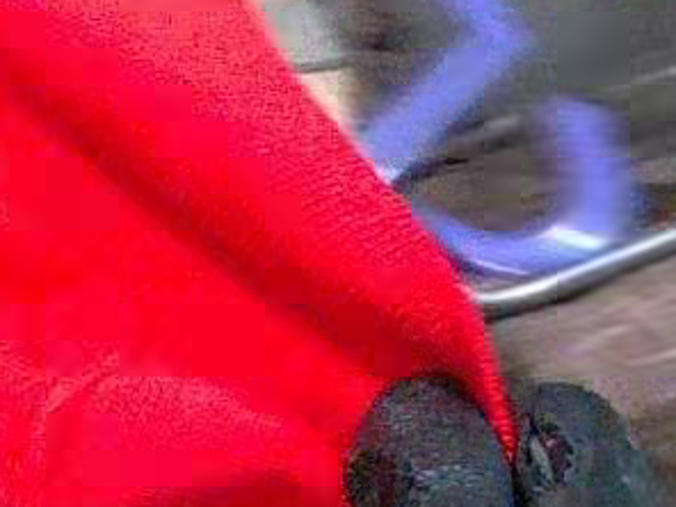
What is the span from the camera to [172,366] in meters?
0.117

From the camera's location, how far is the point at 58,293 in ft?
0.430

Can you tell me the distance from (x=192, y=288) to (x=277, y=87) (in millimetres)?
31

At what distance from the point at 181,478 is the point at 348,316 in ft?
0.098

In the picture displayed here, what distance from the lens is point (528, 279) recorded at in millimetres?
780

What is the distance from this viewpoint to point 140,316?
0.399 ft

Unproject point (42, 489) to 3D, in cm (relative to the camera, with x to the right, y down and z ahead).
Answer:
(-3.6, 2.9, 11.3)

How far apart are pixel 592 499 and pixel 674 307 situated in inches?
28.92

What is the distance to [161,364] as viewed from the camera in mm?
118

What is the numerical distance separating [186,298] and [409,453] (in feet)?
0.162

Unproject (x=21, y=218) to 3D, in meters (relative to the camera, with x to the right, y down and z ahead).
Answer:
(-0.044, -0.004, 0.133)

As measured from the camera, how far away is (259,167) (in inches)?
3.75

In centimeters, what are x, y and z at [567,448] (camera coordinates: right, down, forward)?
(1.9, 1.6, 7.4)

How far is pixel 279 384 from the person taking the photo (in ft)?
0.352

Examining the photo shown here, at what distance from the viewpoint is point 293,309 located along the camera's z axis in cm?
10.3

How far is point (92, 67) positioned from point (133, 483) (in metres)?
0.047

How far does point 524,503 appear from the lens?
7.5 centimetres
